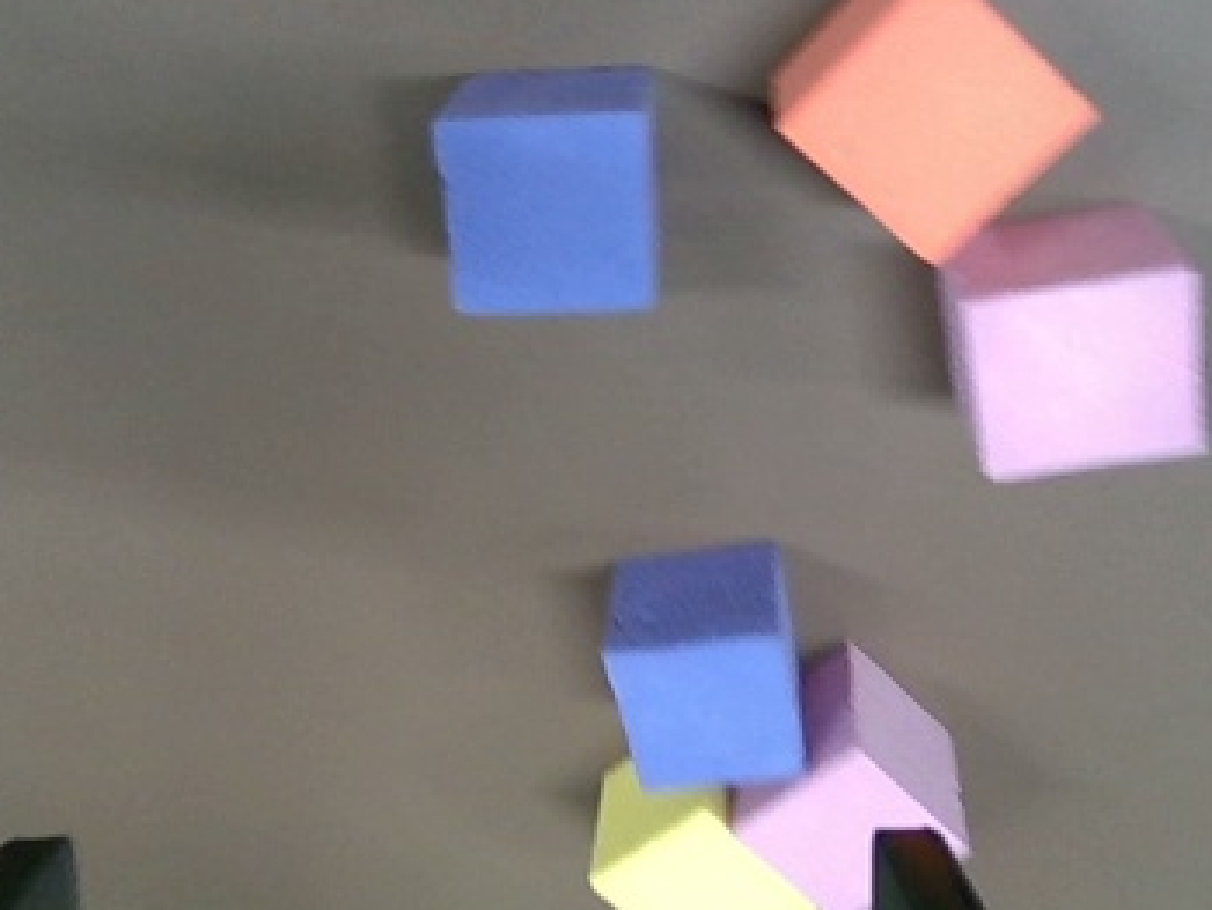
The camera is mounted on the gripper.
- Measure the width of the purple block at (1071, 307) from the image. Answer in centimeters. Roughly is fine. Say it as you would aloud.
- seven centimetres
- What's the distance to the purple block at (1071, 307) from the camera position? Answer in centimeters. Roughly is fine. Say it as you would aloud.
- thirty-eight centimetres
